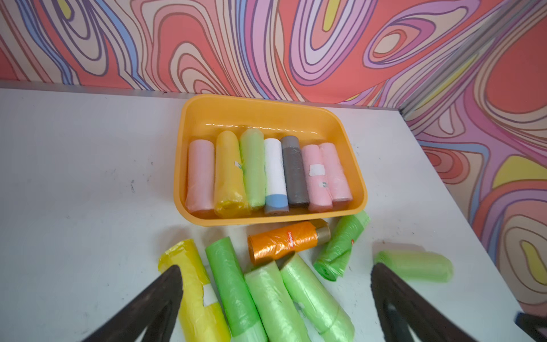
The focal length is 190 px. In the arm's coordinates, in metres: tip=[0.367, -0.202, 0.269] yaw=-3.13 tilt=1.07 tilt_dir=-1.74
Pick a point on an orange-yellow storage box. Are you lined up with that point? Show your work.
Orange-yellow storage box: at (251, 115)
Where the gripper would land if lowered vertically: (227, 292)
Offset right in the image ~ 0.012 m
Offset up in the image ~ 0.320 m
Image right, in the arm's axes = (cos(yaw), sin(yaw)) = (cos(-3.13), sin(-3.13)) = (-1.000, -0.012)
Image up, in the arm's axes = (-sin(yaw), cos(yaw)) = (0.012, -1.000)
Move = offset right * image right + offset up * image up = 0.012 * (-1.000, -0.012) + 0.320 * (0.012, -1.000) = (-0.008, -0.320) m
Goal = tip + move = (0.367, -0.202) + (-0.008, -0.320) = (0.359, -0.522) m
Length of the move = sqrt((-0.008)**2 + (-0.320)**2) = 0.320 m
Lined up (within 0.02 m)? 0.320 >= 0.02, so no
